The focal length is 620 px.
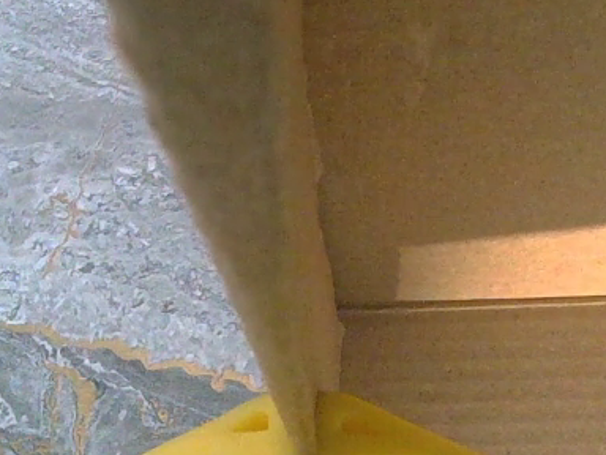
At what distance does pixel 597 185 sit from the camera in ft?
0.33

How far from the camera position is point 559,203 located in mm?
104

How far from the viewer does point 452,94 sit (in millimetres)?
83

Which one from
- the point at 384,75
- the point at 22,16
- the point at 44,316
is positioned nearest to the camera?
the point at 384,75

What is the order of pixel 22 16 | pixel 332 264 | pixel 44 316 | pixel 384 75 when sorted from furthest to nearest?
pixel 22 16 → pixel 44 316 → pixel 332 264 → pixel 384 75

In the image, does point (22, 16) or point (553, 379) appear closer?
point (553, 379)

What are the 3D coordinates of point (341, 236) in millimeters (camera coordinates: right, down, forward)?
(7, 1, 111)

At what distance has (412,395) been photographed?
129 mm

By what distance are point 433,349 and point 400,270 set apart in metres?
0.02

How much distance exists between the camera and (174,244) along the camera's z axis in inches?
5.72

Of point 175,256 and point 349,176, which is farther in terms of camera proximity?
point 175,256

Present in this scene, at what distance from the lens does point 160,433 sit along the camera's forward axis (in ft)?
0.44

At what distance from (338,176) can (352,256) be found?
0.03m

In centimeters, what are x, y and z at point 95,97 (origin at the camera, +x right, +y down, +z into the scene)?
(-5.4, -3.4, 15.8)

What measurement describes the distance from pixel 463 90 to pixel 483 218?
32mm

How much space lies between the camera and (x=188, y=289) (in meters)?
0.14

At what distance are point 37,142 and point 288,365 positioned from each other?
11.5 cm

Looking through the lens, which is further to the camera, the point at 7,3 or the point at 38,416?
the point at 7,3

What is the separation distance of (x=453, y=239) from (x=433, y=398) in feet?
0.12

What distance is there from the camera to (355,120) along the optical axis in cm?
8.7

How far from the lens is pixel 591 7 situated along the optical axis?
0.238ft

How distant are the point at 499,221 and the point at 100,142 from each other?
0.10 m

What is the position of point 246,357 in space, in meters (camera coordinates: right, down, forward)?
(-0.012, 0.028, 0.137)
